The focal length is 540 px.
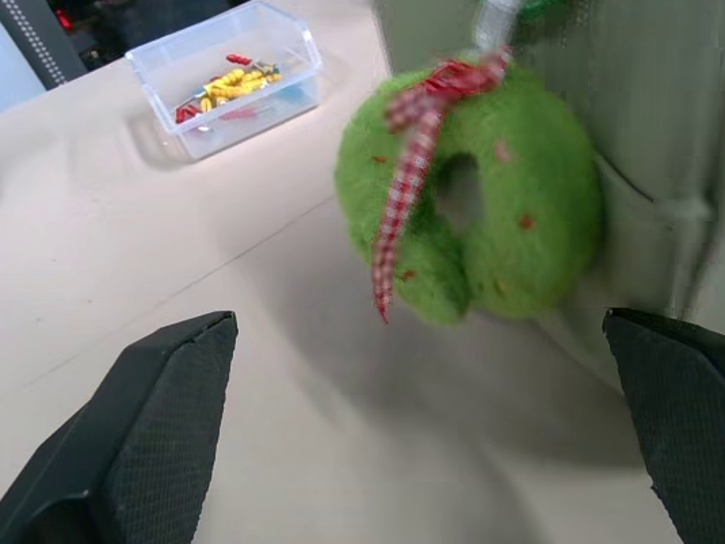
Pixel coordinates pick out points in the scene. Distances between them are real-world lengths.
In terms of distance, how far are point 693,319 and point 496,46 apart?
0.06 metres

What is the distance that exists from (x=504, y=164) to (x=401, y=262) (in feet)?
0.10

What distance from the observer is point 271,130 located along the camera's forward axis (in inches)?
13.28

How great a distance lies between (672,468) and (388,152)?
0.07m

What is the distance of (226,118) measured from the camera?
0.33 meters

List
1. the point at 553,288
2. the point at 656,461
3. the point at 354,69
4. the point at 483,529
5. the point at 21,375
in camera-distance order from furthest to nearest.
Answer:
the point at 354,69, the point at 21,375, the point at 483,529, the point at 553,288, the point at 656,461

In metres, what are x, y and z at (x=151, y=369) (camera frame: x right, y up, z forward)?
(-0.028, -0.013, 0.071)

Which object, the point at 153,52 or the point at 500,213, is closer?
the point at 500,213

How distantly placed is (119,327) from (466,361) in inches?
5.76

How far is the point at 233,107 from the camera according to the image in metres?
0.32

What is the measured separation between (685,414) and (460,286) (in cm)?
5.0

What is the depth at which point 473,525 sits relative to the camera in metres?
0.13

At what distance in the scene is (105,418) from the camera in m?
0.06

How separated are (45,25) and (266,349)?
67.9cm

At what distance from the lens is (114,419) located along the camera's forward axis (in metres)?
0.06

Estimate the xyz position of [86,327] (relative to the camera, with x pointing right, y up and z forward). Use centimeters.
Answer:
(-11.9, -2.4, 22.9)

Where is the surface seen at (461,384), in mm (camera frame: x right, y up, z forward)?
(30, -34, 161)

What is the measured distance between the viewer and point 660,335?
0.264 feet

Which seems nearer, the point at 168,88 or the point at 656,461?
the point at 656,461

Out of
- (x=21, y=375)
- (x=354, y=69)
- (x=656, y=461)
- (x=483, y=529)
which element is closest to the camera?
(x=656, y=461)

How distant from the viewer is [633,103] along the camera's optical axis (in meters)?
0.08

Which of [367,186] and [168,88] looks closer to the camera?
[367,186]

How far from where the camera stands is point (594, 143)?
9.5cm
